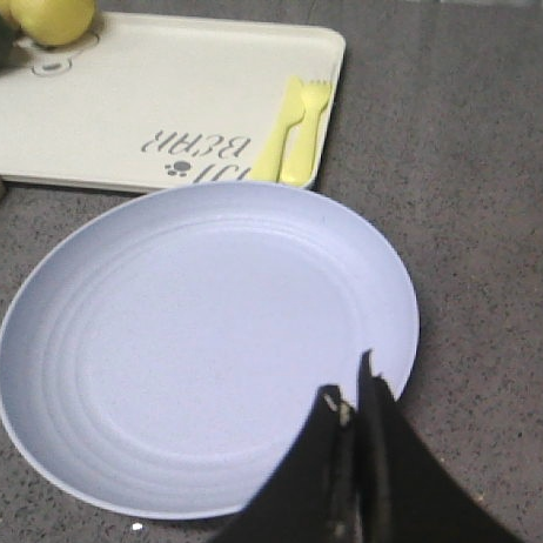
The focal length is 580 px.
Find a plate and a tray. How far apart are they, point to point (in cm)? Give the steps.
Plate: pixel (171, 343), depth ≈ 34.2 cm
Tray: pixel (154, 102), depth ≈ 50.7 cm
Difference in the image plane ≈ 19.9 cm
Depth difference = 50.7 − 34.2 = 16.5 cm
Straight-line distance = √(difference in the image plane² + depth difference²) = √(19.9² + 16.5²) = 25.9 cm
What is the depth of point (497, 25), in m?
0.628
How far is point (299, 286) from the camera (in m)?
0.371
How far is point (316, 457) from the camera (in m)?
0.084
